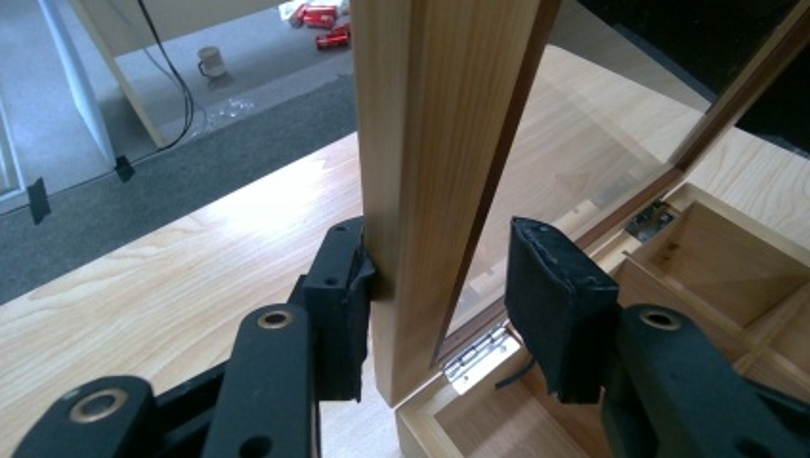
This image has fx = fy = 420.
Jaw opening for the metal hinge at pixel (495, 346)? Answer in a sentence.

Edge to edge, the metal hinge at pixel (495, 346) spans 1.4 cm.

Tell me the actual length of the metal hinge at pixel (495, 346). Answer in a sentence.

The true length of the metal hinge at pixel (495, 346), not its pixel size, is 3.6 cm.

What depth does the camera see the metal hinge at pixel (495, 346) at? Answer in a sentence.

The metal hinge at pixel (495, 346) lies at roughly 19.7 cm from the camera.

